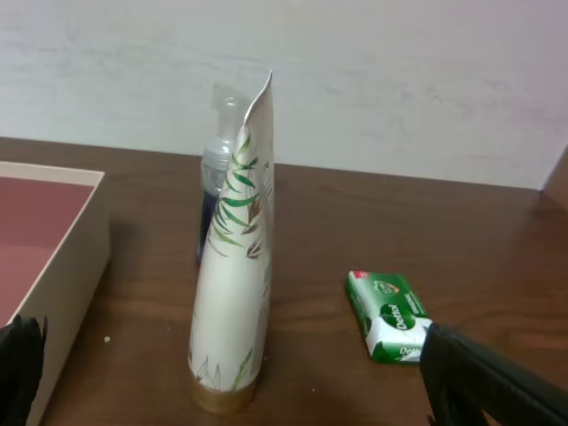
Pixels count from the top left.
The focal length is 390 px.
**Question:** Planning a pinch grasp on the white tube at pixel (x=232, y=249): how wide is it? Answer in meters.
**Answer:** 0.035

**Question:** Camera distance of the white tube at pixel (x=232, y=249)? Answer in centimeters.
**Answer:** 20.1

